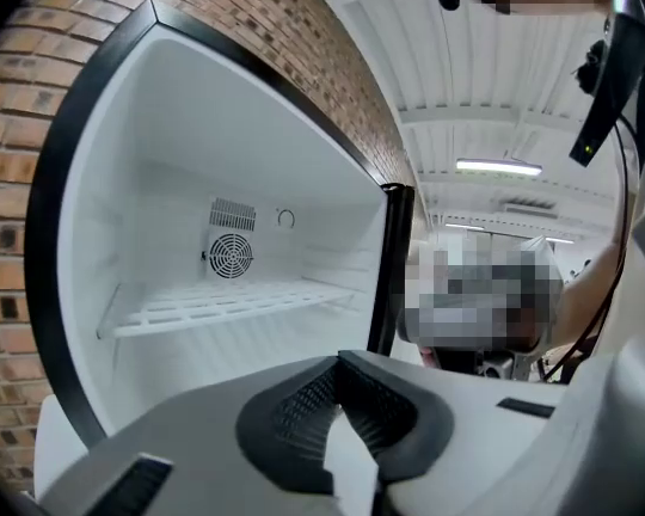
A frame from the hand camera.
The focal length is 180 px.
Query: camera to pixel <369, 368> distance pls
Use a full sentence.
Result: From the viewpoint of this photo, pixel <369, 368> is 8 centimetres away.
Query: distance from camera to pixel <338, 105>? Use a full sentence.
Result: In camera coordinates, pixel <338, 105> has a depth of 71 centimetres.
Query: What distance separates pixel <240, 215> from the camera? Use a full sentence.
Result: Seen from the camera, pixel <240, 215> lies at a depth of 32 centimetres.
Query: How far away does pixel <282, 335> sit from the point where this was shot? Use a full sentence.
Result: The distance between the camera and pixel <282, 335> comes out to 44 centimetres.
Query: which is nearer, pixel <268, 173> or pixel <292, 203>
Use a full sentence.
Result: Between pixel <268, 173> and pixel <292, 203>, the one closer to the camera is pixel <268, 173>.
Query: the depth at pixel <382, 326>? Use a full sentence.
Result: Pixel <382, 326> sits 33 centimetres from the camera.
